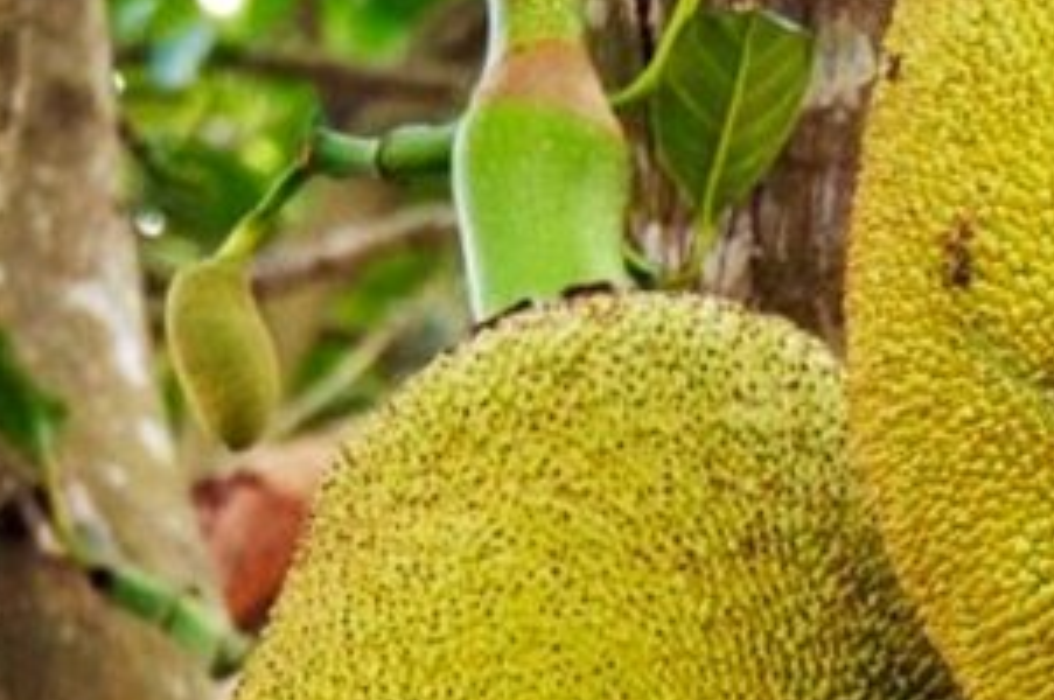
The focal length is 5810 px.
nearer of the green bud at column 222, row 348 and point column 1010, row 232	Point column 1010, row 232
lens-to-point column 639, row 670 distance	1.50 metres
distance camera to the green leaf at column 730, row 106	1.64 metres
closer one (point column 929, row 106, point column 19, row 29)	Point column 929, row 106
spatial distance the green bud at column 222, row 348 to the green leaf at column 730, row 106	0.18 metres
